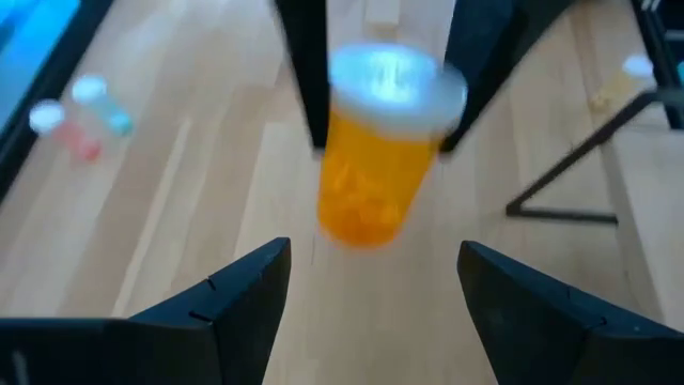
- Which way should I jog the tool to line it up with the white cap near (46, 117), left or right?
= left
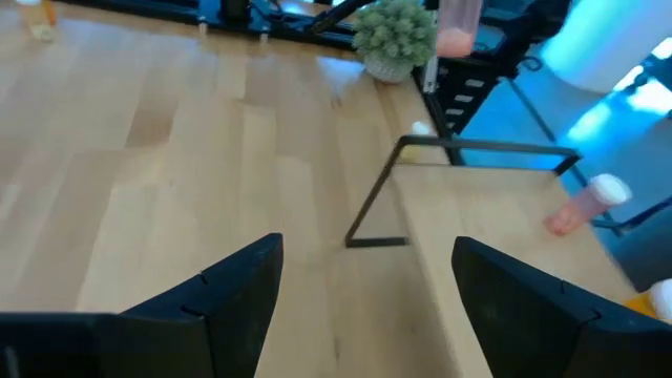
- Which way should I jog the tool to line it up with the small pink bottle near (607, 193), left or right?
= right
